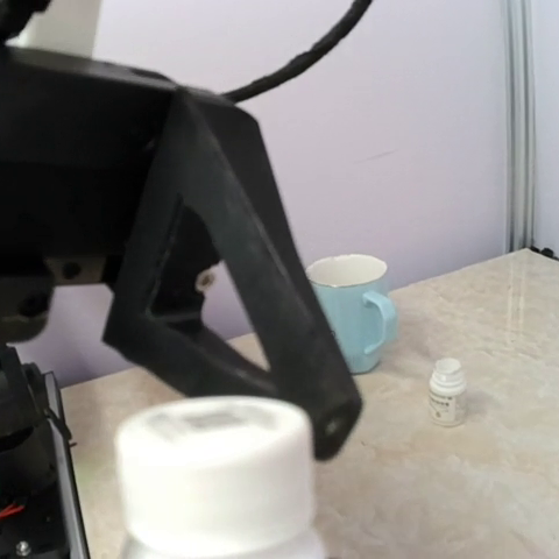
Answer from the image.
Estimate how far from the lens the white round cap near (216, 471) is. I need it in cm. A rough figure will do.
Roughly 6 cm

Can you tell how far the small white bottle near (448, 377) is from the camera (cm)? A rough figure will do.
Roughly 50 cm

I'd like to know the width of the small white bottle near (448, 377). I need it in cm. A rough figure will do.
Roughly 3 cm

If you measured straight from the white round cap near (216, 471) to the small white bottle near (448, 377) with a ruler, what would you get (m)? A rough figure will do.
Roughly 0.49 m

